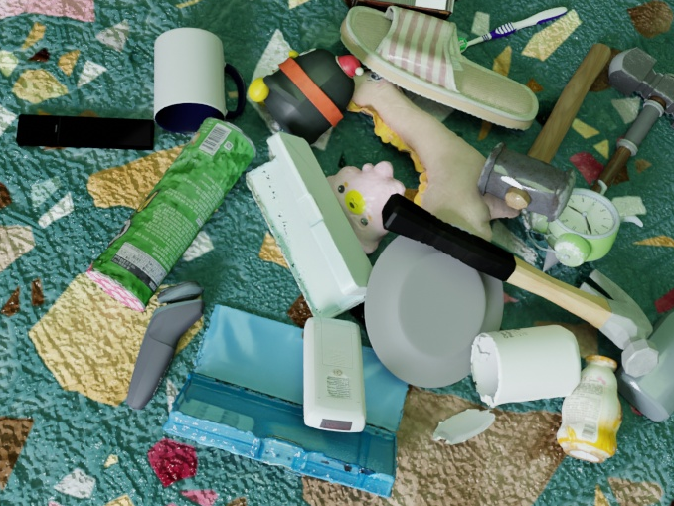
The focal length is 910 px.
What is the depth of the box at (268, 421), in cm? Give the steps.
Edge pixels: (172, 402), (396, 469)
Real size across the view: about 24.2 cm
Size in pixels = sqrt((396 - 172)^2 + (469 - 402)^2) = 234 px
Depth = focal length * real size / size in pixels = 910 * 24.2 / 234 = 94.1 cm
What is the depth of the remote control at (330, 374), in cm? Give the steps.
Edge pixels: (334, 318), (333, 432)
Real size across the view: about 11.6 cm
Size in pixels = sqrt((334 - 333)^2 + (432 - 318)^2) = 114 px
Depth = focal length * real size / size in pixels = 910 * 11.6 / 114 = 92.6 cm
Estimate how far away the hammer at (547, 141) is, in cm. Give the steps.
Edge pixels: (611, 50), (492, 219)
Real size across the view: about 24.4 cm
Size in pixels = sqrt((611 - 492)^2 + (219 - 50)^2) = 207 px
Depth = focal length * real size / size in pixels = 910 * 24.4 / 207 = 107.3 cm
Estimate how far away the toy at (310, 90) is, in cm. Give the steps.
Edge pixels: (350, 54), (280, 128)
Real size across the view: about 11.7 cm
Size in pixels = sqrt((350 - 280)^2 + (128 - 54)^2) = 102 px
Depth = focal length * real size / size in pixels = 910 * 11.7 / 102 = 104.4 cm
